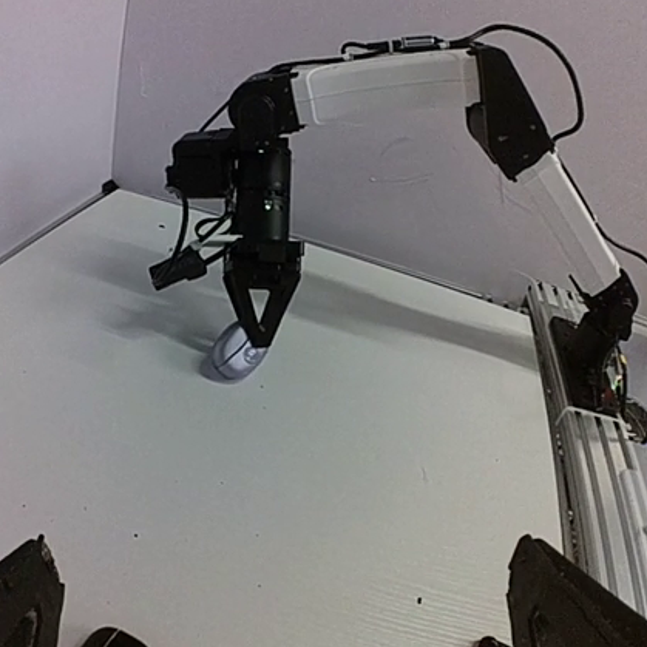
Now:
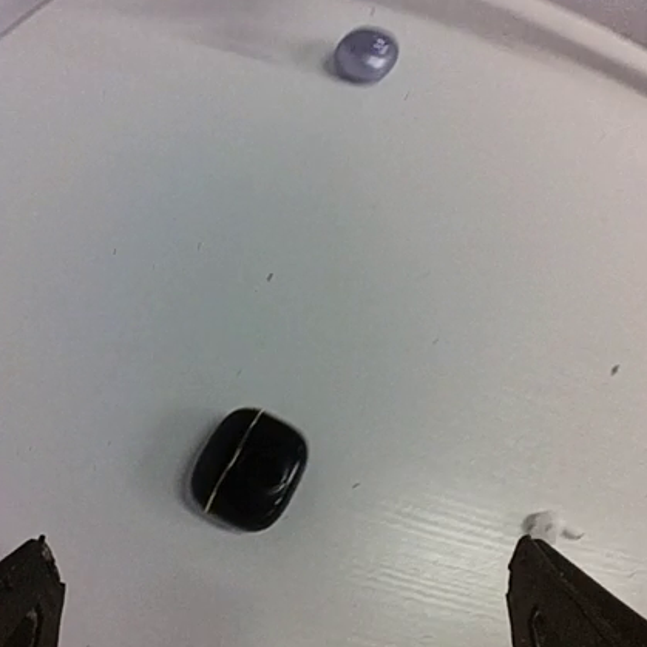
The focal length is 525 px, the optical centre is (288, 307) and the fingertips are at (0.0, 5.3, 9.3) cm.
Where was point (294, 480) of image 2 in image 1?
out of view
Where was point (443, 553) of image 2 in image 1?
out of view
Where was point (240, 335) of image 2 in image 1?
[110, 576]
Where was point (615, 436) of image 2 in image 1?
out of view
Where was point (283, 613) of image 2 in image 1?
out of view
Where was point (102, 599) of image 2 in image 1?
out of view
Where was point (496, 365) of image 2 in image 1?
[309, 602]
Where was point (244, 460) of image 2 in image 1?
out of view
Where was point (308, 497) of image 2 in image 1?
out of view
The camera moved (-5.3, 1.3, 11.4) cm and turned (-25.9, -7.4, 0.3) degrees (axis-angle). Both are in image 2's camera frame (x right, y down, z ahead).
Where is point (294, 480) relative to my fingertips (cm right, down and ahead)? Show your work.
In image 1: out of view, so can't triangulate
Depth ≈ 22.2 cm
Right of the camera ≈ 0.3 cm
Down from the camera ≈ 7.6 cm
Offset = (right, down, depth) - fingertips = (0.3, 7.6, 22.2) - (0.0, 5.3, 9.3) = (0.3, 2.3, 12.9) cm
Between the fingers? no
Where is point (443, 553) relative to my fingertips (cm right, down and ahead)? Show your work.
In image 1: out of view, so can't triangulate
Depth ≈ 22.5 cm
Right of the camera ≈ 7.4 cm
Down from the camera ≈ 11.8 cm
Offset = (right, down, depth) - fingertips = (7.4, 11.8, 22.5) - (0.0, 5.3, 9.3) = (7.4, 6.5, 13.2) cm
Between the fingers? no
